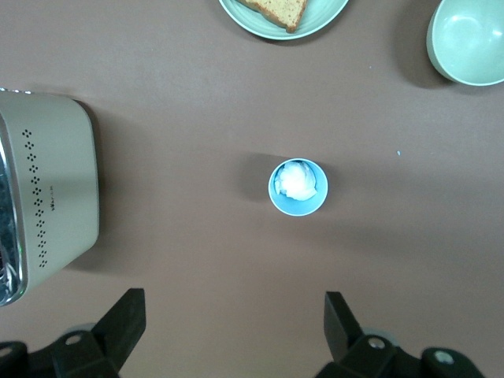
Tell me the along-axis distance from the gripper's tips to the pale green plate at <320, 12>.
275 mm
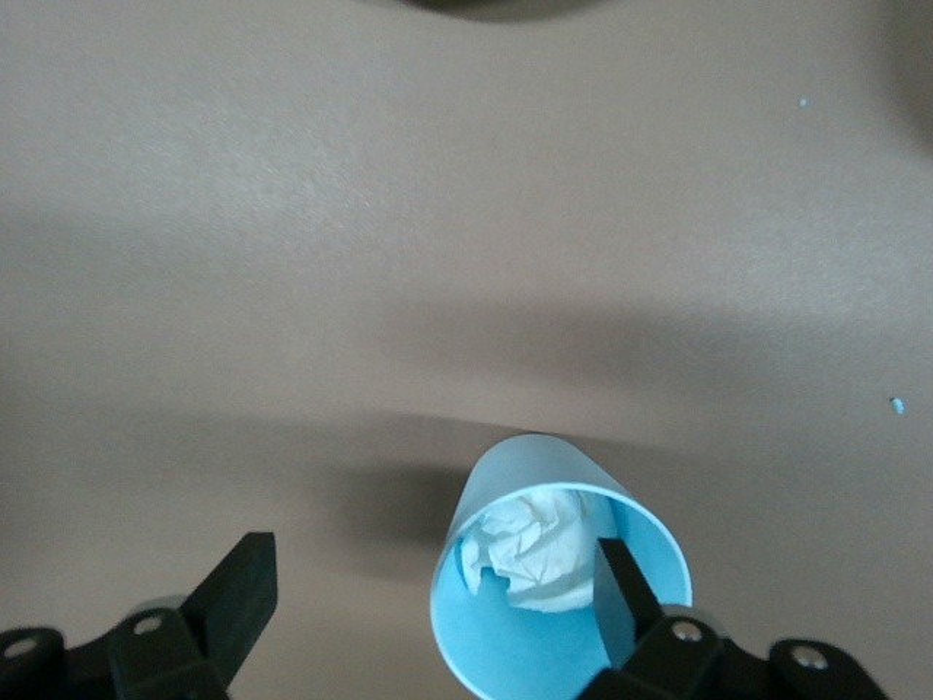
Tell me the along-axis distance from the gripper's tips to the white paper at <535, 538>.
42 mm
